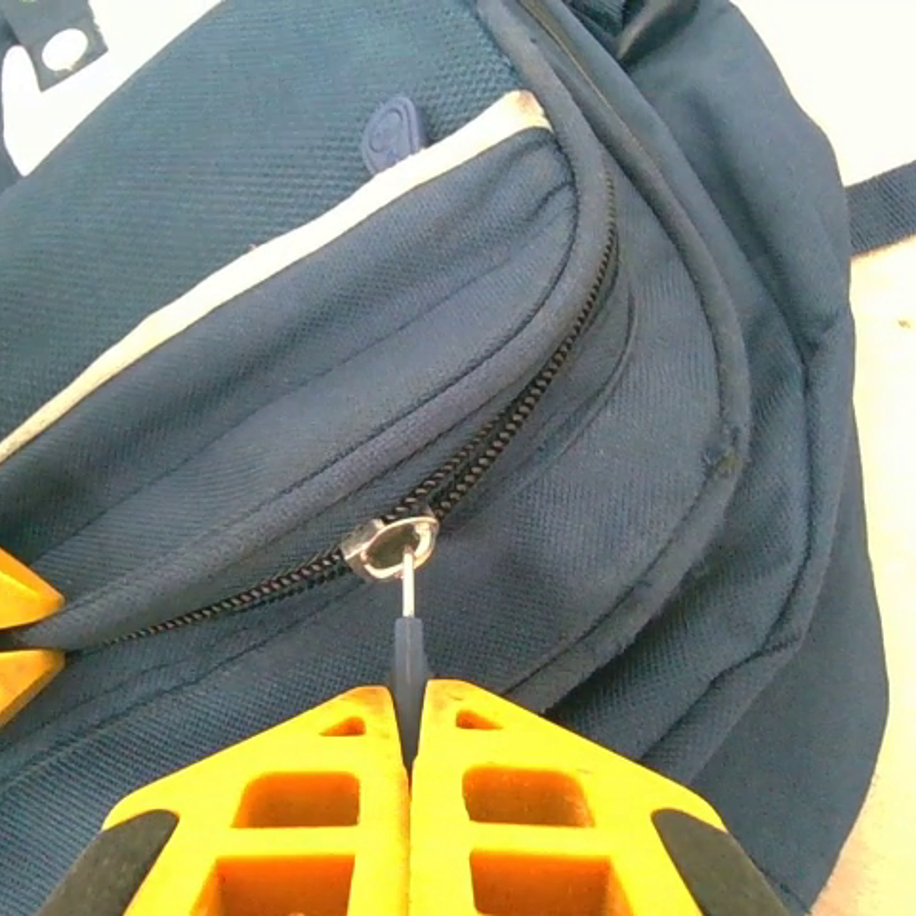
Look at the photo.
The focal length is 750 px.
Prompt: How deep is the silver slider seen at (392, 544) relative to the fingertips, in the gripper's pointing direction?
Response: 2.7 centimeters

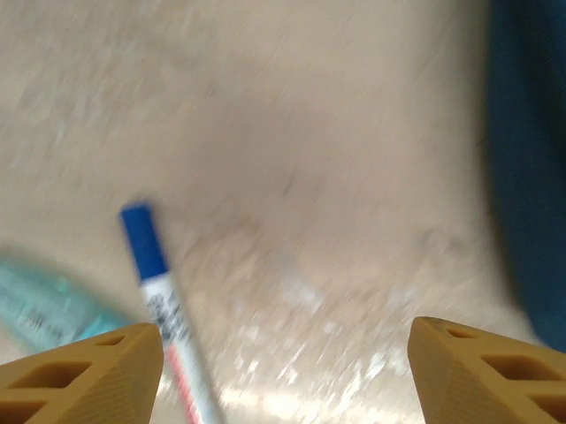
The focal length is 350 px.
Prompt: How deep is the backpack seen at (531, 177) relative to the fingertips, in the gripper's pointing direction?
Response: 10.5 centimeters

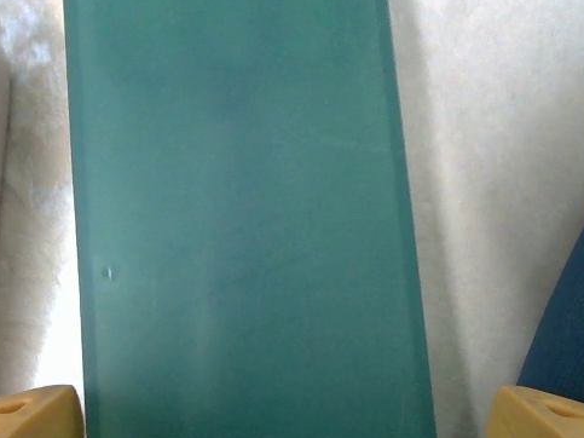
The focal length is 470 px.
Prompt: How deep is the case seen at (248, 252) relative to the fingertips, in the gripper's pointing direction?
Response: 2.0 centimeters

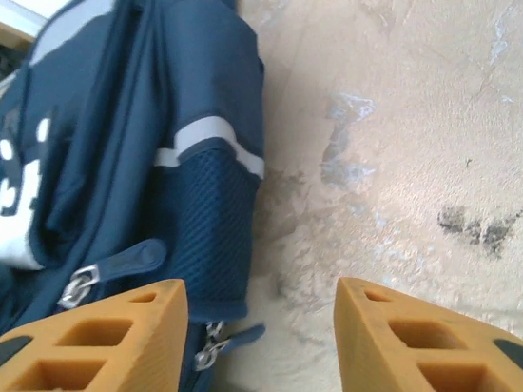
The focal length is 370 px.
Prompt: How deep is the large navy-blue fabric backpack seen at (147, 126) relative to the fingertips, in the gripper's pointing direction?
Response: 10.9 centimeters

